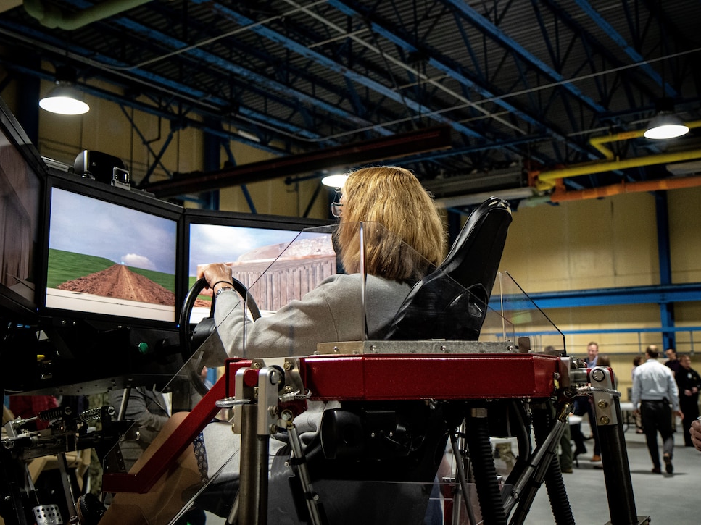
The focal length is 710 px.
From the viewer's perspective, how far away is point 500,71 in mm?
11352

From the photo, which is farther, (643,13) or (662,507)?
(643,13)

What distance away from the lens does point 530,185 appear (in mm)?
12233

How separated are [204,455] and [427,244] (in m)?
0.82

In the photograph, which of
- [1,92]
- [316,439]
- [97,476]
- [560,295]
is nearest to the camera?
[316,439]

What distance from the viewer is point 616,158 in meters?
12.0

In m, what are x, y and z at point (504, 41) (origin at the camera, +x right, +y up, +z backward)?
(1.96, 2.82, -9.08)

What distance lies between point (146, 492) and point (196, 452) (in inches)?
6.7

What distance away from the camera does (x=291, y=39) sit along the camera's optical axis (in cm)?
869

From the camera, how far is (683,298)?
1418 centimetres

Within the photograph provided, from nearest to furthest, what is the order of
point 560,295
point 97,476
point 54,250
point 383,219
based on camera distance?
point 383,219, point 54,250, point 97,476, point 560,295

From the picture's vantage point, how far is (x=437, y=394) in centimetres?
153

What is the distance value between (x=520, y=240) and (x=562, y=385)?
15.5 m

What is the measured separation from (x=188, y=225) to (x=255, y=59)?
8.32 meters

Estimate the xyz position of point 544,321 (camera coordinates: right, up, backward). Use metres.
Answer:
(0.53, -0.16, -1.94)

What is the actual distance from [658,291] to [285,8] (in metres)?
9.60

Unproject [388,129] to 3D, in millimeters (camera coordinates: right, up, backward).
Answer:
(693, 2396, -12805)

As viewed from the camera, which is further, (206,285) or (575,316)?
(575,316)

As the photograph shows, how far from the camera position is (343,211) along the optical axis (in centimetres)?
202

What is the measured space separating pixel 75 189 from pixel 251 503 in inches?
57.4

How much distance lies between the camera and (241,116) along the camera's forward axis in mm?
11819

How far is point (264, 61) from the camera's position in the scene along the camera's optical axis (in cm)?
1062

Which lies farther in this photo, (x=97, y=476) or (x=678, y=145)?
(x=678, y=145)
